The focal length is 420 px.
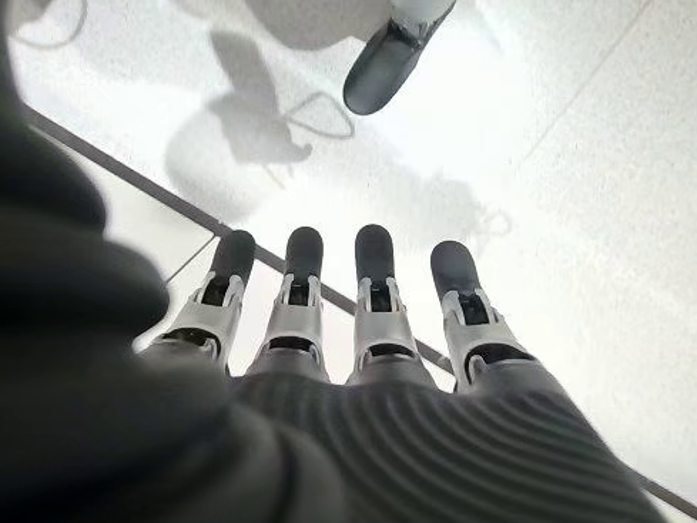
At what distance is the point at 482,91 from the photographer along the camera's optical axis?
21.75 inches

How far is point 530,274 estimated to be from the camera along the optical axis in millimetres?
627

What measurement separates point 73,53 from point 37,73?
2.37 inches

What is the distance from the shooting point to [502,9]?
527 mm

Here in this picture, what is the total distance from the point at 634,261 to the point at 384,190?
35.4 cm

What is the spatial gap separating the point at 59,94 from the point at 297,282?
60.1 cm

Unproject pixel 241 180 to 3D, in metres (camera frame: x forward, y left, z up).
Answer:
(0.583, 0.151, 0.115)

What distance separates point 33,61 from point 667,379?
1.003 metres

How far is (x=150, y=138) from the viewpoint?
560 mm

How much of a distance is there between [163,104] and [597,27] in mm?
555

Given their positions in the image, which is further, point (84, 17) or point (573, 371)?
point (573, 371)

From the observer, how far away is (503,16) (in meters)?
0.529

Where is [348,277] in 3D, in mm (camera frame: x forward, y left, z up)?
(630, 1, -23)

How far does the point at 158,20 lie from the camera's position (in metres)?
0.513

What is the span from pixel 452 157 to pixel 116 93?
461 millimetres

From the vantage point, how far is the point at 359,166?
57.9 cm

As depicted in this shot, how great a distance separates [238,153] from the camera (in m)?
0.572

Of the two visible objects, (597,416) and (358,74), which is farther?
(597,416)

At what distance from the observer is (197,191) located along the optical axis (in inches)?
23.00

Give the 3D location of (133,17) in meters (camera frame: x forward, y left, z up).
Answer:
(0.511, 0.276, 0.314)
